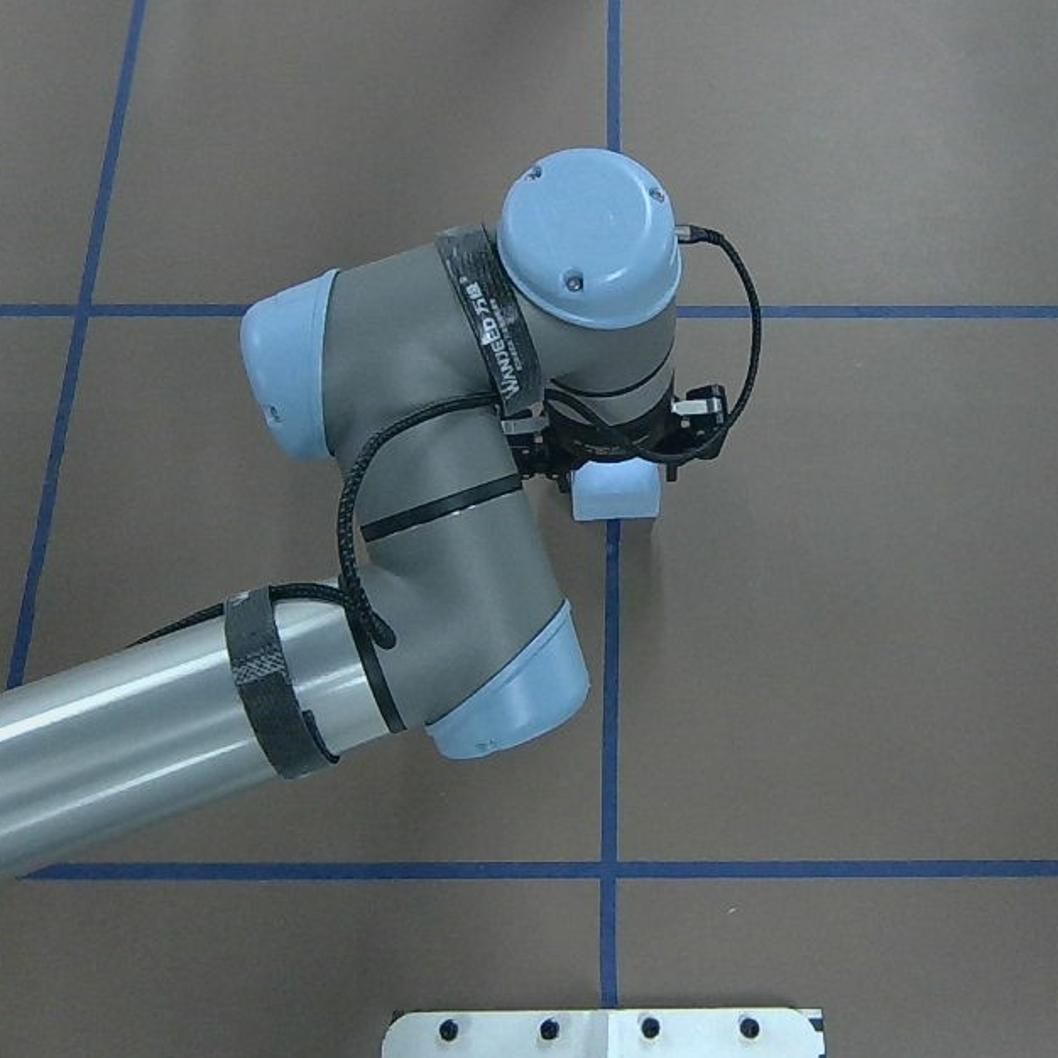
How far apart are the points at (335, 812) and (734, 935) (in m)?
0.268
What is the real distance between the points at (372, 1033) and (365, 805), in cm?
13.4
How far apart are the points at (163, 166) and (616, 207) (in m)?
0.594
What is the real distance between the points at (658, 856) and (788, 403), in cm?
33.2
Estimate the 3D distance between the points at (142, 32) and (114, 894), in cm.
67.6
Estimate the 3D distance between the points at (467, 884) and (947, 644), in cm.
35.8
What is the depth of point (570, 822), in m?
0.767
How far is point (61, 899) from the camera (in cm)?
74.7
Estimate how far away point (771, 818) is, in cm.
76.9
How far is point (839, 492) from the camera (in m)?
0.851
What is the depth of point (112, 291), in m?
0.898
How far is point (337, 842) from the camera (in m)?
0.763
